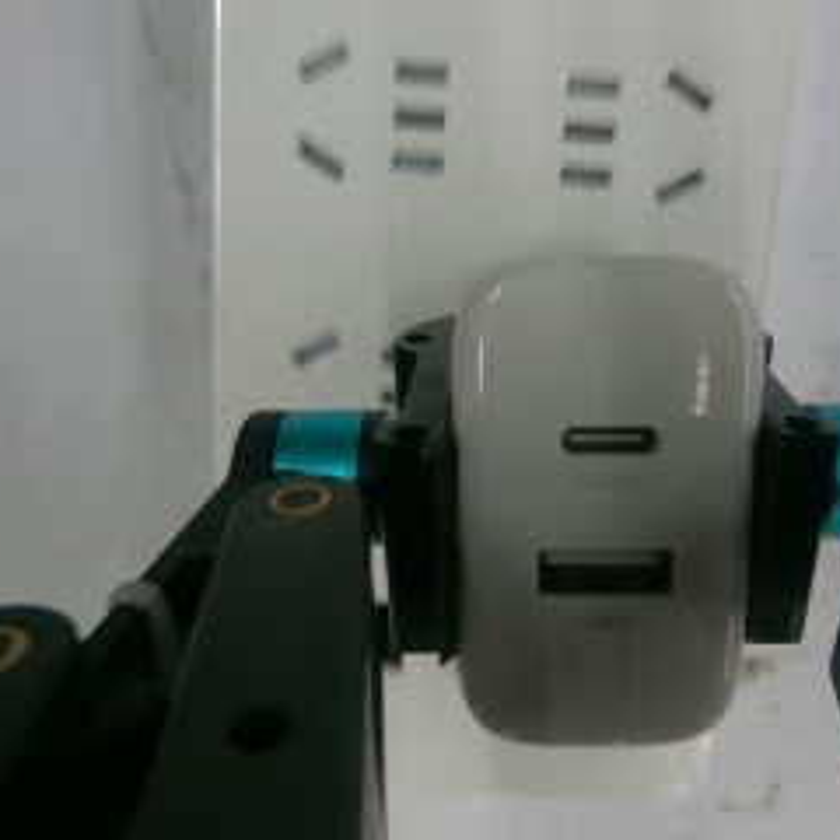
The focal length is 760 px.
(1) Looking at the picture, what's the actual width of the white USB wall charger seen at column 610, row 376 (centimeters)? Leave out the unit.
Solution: 2.4
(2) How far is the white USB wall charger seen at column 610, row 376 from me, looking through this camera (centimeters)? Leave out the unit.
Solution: 6.2
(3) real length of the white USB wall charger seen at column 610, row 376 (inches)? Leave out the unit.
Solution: 1.7
